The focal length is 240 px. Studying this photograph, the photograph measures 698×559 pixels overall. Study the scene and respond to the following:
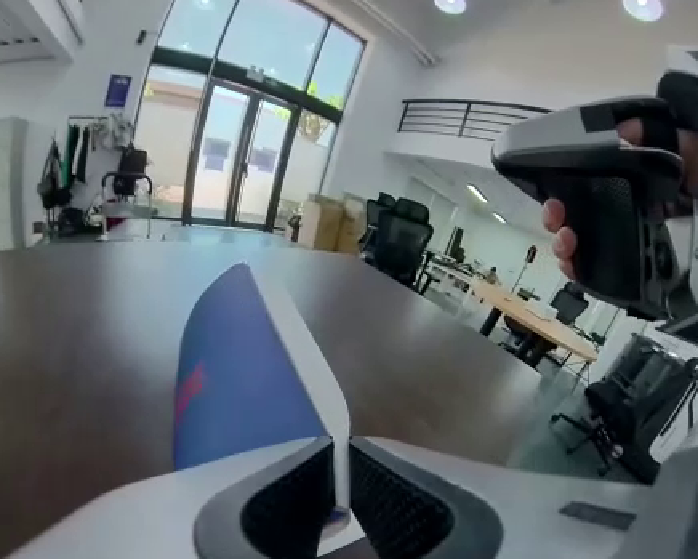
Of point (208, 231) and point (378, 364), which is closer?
point (378, 364)

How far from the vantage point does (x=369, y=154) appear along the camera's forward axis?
6036 millimetres

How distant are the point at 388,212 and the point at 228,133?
12.448 feet

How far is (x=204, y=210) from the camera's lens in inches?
174.63

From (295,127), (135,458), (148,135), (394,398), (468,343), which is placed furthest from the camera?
(295,127)

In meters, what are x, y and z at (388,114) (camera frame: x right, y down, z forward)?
(1.017, -4.335, 5.817)

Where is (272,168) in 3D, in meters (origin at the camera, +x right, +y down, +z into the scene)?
(-1.629, -2.445, 5.027)

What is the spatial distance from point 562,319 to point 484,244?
610.8 centimetres

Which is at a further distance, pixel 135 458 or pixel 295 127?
pixel 295 127

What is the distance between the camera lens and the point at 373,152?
6100 millimetres

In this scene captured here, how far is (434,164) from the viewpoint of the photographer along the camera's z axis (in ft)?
20.046

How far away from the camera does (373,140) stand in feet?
19.461

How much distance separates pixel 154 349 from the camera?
0.918 feet

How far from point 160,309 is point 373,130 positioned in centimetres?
673.4

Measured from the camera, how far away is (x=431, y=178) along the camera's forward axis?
7.573 meters

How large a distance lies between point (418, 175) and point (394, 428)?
27.519 feet

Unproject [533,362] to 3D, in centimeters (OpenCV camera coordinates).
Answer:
(147.8, 61.4, 157.6)

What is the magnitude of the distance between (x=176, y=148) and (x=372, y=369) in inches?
203.46

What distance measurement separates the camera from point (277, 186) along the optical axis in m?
5.240

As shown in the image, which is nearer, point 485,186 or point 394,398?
point 394,398

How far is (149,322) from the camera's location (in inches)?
12.81

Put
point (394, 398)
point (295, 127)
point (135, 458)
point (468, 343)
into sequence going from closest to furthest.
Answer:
point (135, 458) → point (394, 398) → point (468, 343) → point (295, 127)

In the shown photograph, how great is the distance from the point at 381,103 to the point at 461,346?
6847 millimetres
